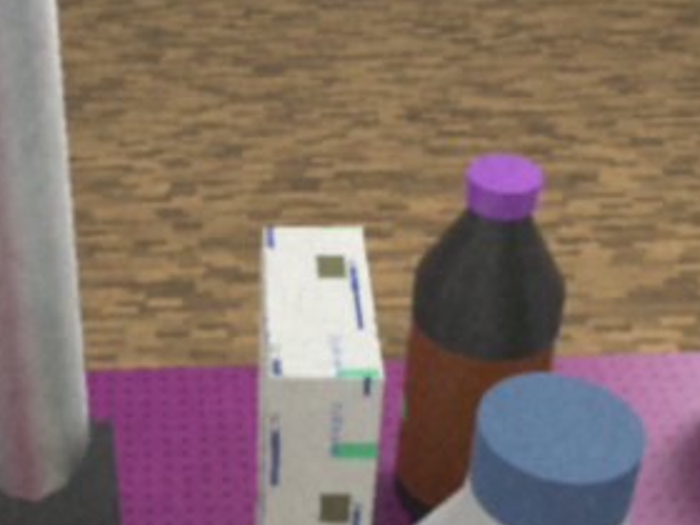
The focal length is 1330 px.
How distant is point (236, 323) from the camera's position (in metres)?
1.92

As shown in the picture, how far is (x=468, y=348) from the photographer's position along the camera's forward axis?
58.8 centimetres

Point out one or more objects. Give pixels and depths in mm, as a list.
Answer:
- bottle [473,326]: 581 mm

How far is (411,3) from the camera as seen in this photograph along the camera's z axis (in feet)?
9.19

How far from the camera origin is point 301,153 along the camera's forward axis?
2.31 metres

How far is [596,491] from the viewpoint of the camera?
0.826 ft
